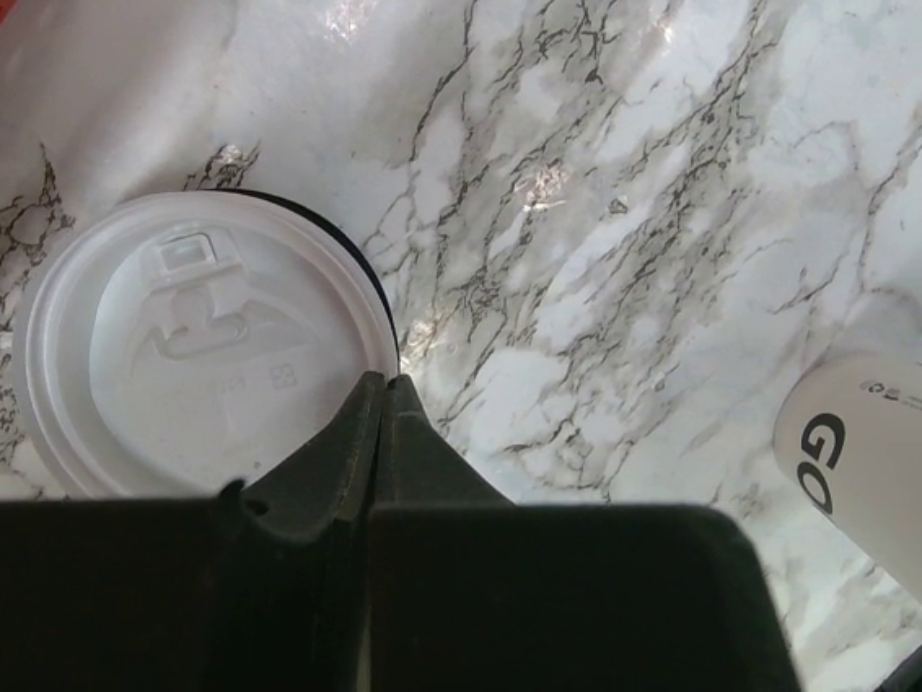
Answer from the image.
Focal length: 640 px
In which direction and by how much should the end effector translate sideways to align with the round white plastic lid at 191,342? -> 5.4 centimeters left
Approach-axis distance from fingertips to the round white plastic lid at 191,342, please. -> 2.3 centimeters
